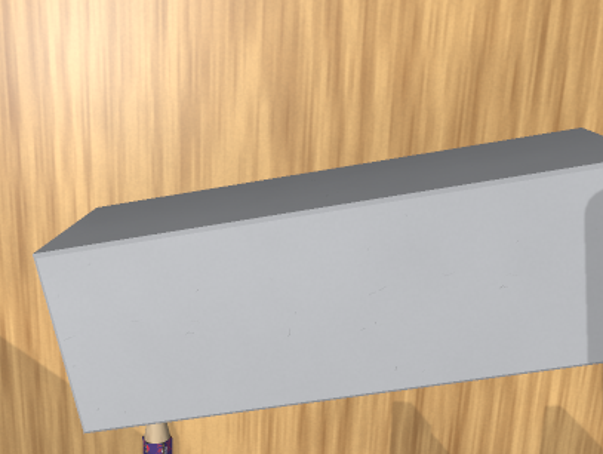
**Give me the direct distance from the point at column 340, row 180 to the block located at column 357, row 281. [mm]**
It comes to 34 millimeters.

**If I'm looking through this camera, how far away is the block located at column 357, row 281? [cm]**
Its depth is about 16 centimeters.

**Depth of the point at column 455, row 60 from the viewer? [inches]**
Somewhere near 8 inches.

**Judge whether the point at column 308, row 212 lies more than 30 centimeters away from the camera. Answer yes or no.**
no

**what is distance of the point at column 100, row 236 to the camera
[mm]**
Depth: 172 millimeters.

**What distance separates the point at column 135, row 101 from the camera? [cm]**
Around 21 centimeters.

